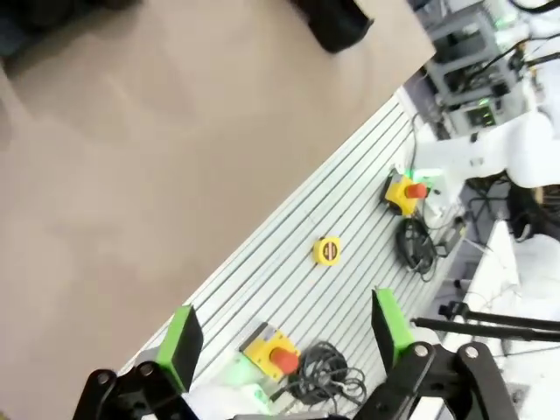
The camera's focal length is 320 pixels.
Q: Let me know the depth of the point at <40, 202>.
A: Around 28.9 cm.
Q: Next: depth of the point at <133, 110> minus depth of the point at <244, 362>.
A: Around -20.2 cm.
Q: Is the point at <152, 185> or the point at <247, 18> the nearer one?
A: The point at <152, 185>.
